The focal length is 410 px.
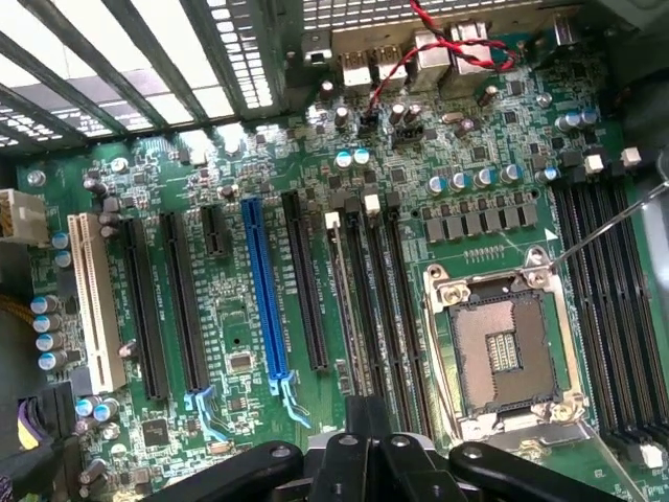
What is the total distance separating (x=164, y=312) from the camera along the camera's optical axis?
8.22 inches

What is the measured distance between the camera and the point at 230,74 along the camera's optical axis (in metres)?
0.168

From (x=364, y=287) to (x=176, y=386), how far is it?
108mm

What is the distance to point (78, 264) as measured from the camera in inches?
7.63

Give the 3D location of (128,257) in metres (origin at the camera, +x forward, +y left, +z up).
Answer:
(0.200, 0.101, -0.001)

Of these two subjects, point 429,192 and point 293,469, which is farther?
point 429,192

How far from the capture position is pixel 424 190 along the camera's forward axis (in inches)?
8.61

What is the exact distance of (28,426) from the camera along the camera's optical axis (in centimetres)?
17.0

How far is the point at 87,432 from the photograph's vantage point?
0.664ft

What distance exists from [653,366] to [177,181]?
269 millimetres

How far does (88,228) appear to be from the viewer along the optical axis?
19.5 cm

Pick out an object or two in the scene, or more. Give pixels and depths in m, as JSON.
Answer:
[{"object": "bare processor socket", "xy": [502, 356], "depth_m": 0.216}]

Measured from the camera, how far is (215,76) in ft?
0.551

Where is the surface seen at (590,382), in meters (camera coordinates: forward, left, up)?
(0.218, -0.137, -0.068)

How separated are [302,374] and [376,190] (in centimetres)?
10.2

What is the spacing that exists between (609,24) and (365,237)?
6.82 inches

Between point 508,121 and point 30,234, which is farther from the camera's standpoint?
point 508,121
